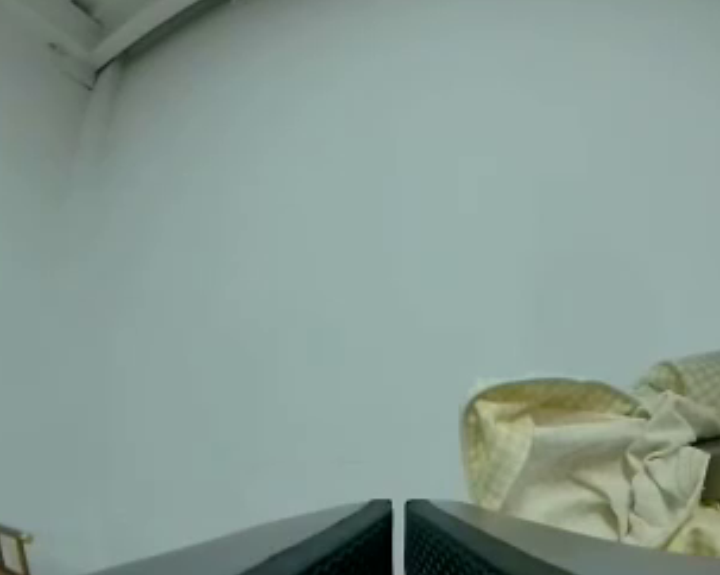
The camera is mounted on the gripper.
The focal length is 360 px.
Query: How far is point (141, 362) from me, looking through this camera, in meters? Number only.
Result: 0.981
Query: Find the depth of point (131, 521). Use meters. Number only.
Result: 0.885
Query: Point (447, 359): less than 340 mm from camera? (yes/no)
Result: No
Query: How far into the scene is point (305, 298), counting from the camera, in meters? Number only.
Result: 0.858
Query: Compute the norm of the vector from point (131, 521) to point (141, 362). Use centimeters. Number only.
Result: 50.8
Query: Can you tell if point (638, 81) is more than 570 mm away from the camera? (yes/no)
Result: Yes
